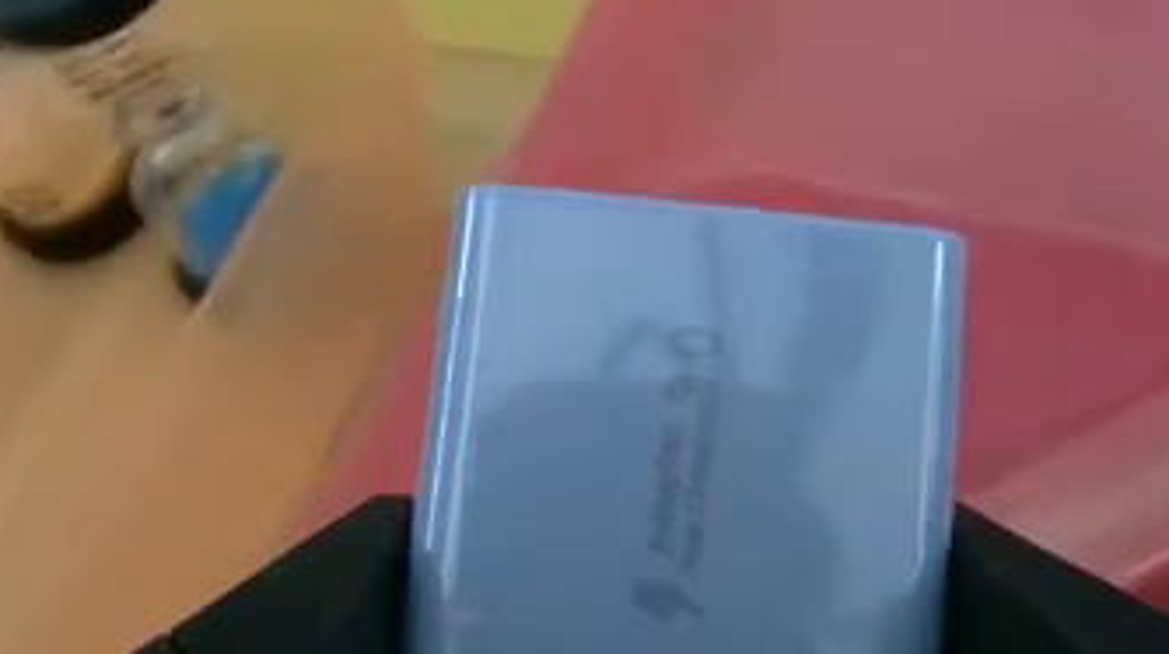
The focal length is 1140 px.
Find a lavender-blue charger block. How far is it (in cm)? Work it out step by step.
Pixel: (684, 543)
Endpoints: (419, 514), (941, 566)
Size in the image = √((941 − 419)² + (566 − 514)²) = 525 px
True size ≈ 4.3 cm
Distance = focal length × true size ÷ size in the image = 1140 × 4.3 ÷ 525 = 9.3 cm
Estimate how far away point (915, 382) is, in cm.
9.3
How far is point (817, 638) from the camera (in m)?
0.09
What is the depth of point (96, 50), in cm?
19.6
